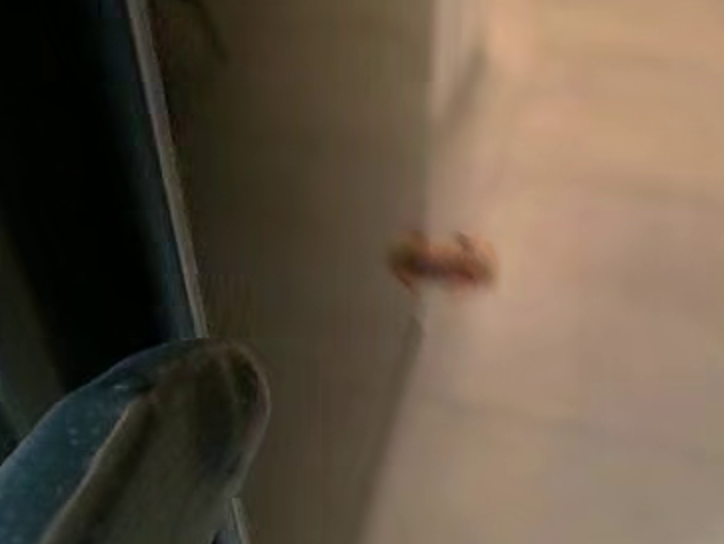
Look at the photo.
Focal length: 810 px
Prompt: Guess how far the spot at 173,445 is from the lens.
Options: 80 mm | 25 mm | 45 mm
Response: 80 mm

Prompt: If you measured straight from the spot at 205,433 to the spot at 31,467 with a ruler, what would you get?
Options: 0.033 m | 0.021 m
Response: 0.021 m

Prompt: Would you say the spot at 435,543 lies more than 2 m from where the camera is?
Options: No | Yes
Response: No

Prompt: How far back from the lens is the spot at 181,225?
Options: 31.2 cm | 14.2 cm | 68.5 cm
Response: 31.2 cm

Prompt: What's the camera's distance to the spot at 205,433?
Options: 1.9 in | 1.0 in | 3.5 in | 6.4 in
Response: 3.5 in

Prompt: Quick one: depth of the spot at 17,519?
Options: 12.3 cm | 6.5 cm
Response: 6.5 cm

